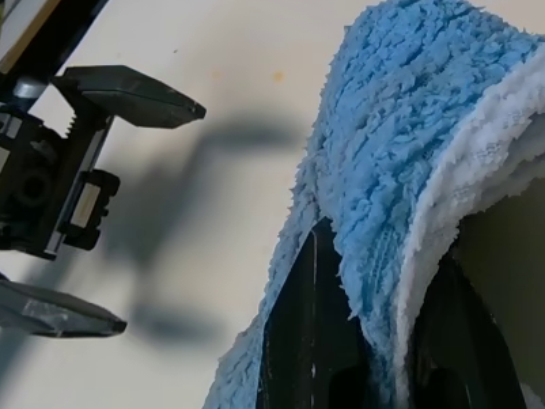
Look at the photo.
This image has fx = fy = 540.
**Question:** Which one is farther, camera-wise: the spot at pixel <57, 184> or the spot at pixel <250, 271>?
A) the spot at pixel <57, 184> B) the spot at pixel <250, 271>
**Answer:** A

**Question:** At what distance from the camera does the spot at pixel <132, 310> appear?
A) 1388 millimetres B) 297 millimetres C) 642 millimetres
**Answer:** B

**Question:** Find the depth of the spot at pixel <68, 169>.
A) 287 millimetres B) 167 millimetres
**Answer:** A

**Question:** Range to the spot at pixel <521, 242>?
A) 144 millimetres B) 103 millimetres
**Answer:** A

**Question:** what is distance of the spot at pixel <525, 360> to the camera
A) 200 millimetres B) 85 millimetres C) 131 millimetres
**Answer:** C

**Question:** Find the depth of the spot at pixel <529, 340>.
A) 33 millimetres B) 261 millimetres C) 132 millimetres D) 66 millimetres
**Answer:** C

**Question:** Tell me how far it is between the spot at pixel <68, 169> and the spot at pixel <525, 360>.
A) 422 millimetres B) 238 millimetres
**Answer:** B

